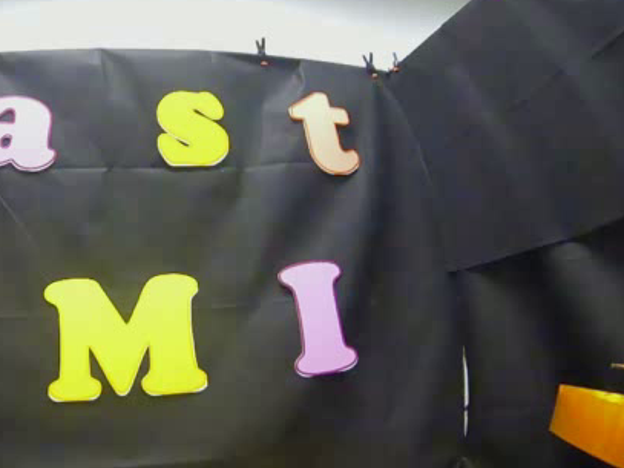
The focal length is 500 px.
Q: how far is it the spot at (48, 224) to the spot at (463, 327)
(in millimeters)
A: 1165 millimeters.
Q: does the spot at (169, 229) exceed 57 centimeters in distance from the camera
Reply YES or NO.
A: YES.
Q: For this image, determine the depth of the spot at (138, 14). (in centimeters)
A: 192.1 centimeters.
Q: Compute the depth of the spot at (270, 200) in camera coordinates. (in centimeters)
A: 128.7 centimeters.
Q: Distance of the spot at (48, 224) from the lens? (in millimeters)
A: 982 millimeters.
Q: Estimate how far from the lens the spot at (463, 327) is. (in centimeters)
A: 137.7 centimeters.
